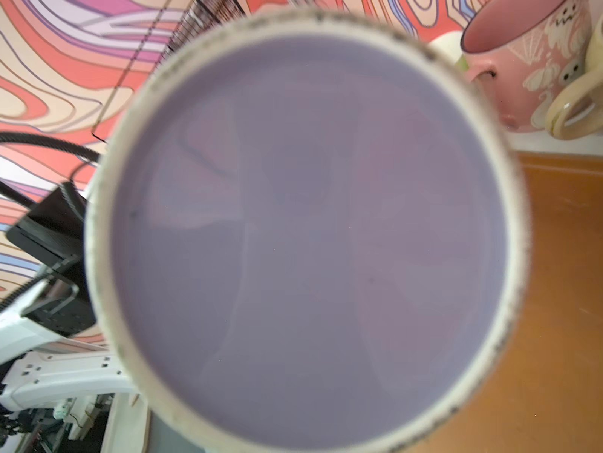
Question: How far from the camera would you say the spot at pixel column 47, row 62 is?
(1) 190.0 cm
(2) 377.0 cm
(3) 95.7 cm
(4) 48.2 cm
Answer: (4) 48.2 cm

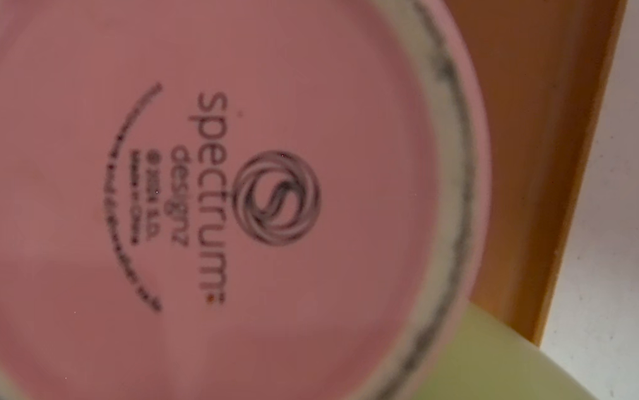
Question: How far from the camera would you say the spot at pixel column 536, row 218 is?
(1) 6.7 cm
(2) 3.8 cm
(3) 21.1 cm
(4) 11.9 cm
Answer: (3) 21.1 cm

